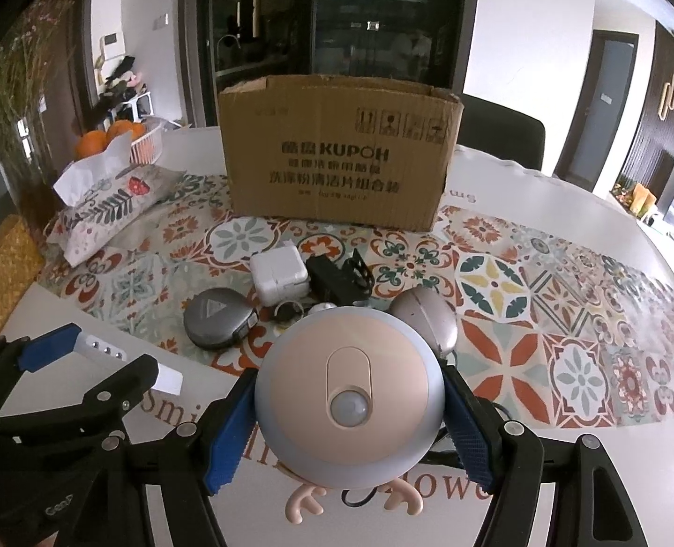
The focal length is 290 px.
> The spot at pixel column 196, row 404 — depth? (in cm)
~17.6 centimetres
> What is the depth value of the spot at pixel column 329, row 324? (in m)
~0.098 metres
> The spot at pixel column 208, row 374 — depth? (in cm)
~19.4 centimetres
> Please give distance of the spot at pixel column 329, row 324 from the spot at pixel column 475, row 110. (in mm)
~831 millimetres
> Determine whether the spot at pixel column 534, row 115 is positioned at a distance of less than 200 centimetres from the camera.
Yep
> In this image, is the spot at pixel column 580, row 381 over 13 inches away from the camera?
Nope
